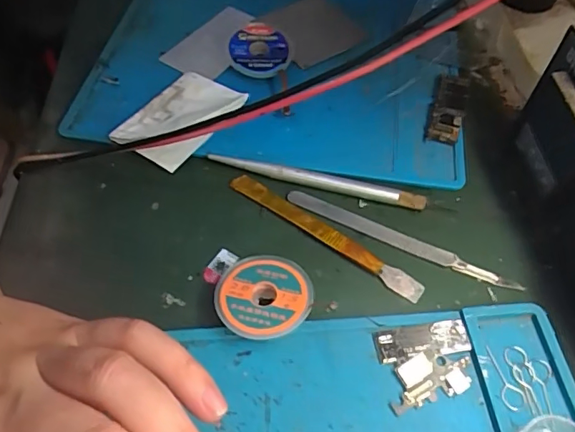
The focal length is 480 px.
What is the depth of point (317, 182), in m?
0.273
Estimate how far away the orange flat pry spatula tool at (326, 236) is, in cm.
26.0
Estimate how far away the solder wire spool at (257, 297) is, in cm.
23.3
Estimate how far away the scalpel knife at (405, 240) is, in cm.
25.9
